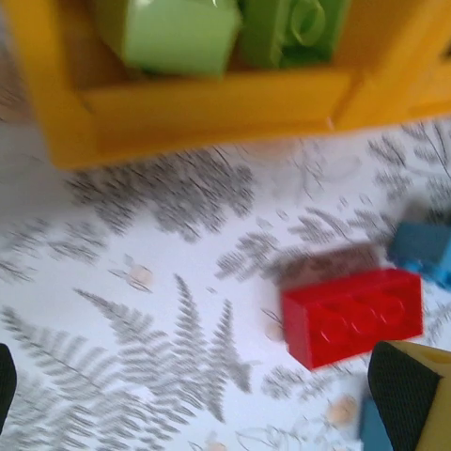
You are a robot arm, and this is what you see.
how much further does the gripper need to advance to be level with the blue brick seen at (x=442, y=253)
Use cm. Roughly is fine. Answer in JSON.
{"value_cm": 8}
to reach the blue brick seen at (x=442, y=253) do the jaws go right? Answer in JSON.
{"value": true}
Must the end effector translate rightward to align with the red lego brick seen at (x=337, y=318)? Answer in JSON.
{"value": true}
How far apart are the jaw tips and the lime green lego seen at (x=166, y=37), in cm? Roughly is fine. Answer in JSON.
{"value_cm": 9}
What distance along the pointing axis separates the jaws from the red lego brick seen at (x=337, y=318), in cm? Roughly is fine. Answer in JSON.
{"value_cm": 6}
